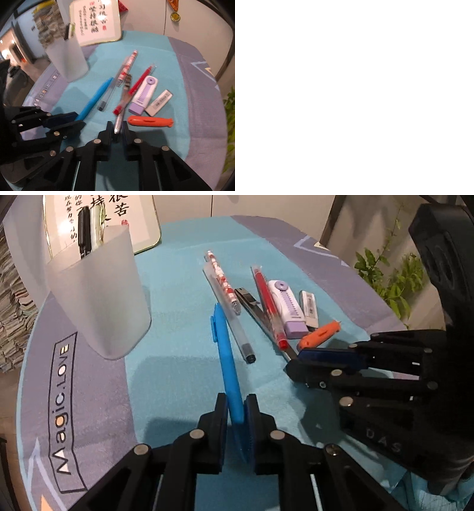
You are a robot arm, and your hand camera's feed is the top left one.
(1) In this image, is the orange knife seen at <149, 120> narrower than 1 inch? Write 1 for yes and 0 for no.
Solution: 1
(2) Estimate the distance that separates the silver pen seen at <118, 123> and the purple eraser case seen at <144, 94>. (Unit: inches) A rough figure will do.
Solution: 2 inches
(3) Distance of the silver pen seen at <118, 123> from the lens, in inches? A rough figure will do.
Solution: 5 inches
